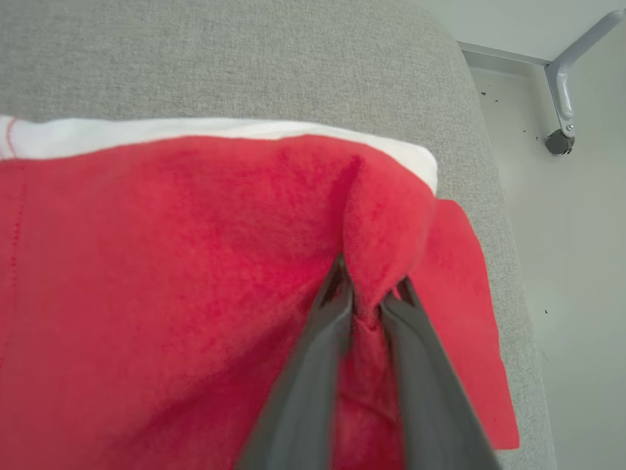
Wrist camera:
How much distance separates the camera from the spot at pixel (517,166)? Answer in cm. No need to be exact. 63 centimetres.
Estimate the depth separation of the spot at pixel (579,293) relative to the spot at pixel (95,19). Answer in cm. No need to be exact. 35 centimetres.
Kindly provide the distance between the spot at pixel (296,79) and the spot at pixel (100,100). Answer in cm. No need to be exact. 11 centimetres.
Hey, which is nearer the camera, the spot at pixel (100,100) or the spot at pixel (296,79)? The spot at pixel (100,100).
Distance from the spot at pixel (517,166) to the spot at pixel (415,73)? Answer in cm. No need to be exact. 52 centimetres.
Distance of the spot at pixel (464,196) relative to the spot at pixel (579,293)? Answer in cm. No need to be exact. 53 centimetres.
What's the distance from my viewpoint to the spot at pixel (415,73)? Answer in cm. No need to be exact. 25 centimetres.
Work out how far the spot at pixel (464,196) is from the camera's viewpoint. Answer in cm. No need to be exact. 22 centimetres.
